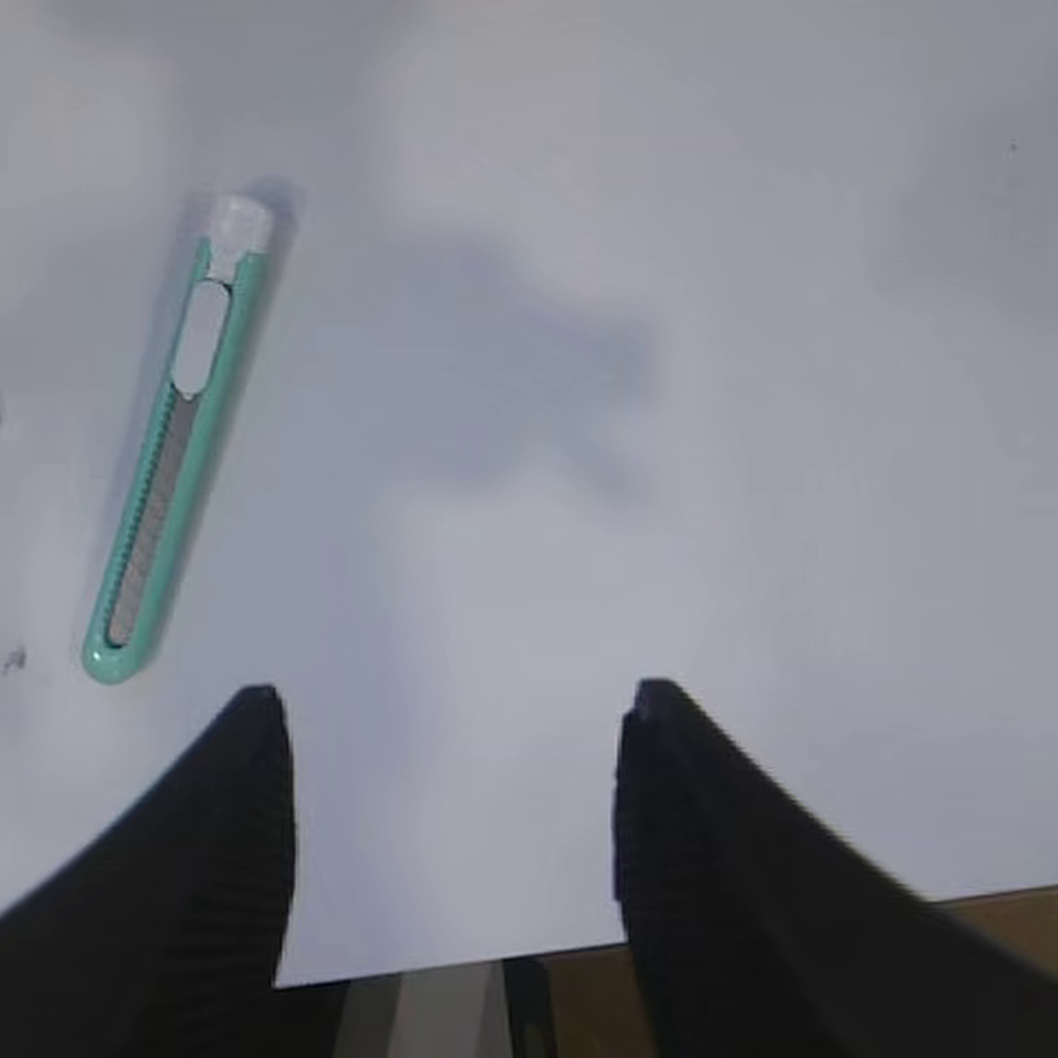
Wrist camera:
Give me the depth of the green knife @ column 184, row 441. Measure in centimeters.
27.2 cm.
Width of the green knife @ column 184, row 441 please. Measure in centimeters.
1.5 cm.
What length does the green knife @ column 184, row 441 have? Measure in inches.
5.0 in.
